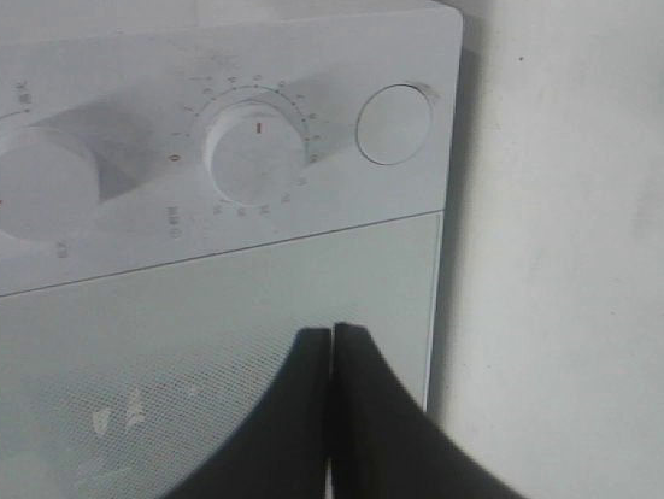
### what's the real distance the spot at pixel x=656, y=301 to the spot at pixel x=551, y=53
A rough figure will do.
95 millimetres

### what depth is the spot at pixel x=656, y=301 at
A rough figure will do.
200 millimetres

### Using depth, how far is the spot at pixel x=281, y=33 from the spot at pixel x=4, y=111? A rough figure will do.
98 millimetres

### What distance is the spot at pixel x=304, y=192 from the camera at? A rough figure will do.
252 millimetres

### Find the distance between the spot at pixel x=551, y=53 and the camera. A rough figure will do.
221 millimetres

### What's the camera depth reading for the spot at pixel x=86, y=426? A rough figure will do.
272 millimetres

